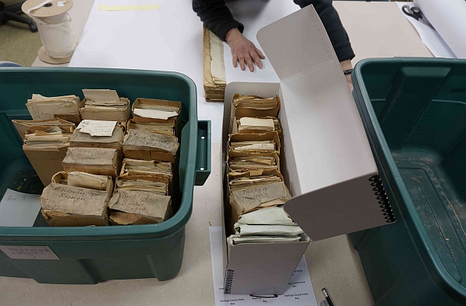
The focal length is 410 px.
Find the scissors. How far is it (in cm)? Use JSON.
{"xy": [415, 14], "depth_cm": 122.6}
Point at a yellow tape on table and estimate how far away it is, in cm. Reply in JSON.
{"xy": [128, 8], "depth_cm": 118.3}
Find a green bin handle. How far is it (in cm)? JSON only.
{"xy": [203, 152], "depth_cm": 65.9}
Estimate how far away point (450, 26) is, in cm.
108.0
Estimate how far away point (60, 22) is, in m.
0.96
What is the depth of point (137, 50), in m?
1.04
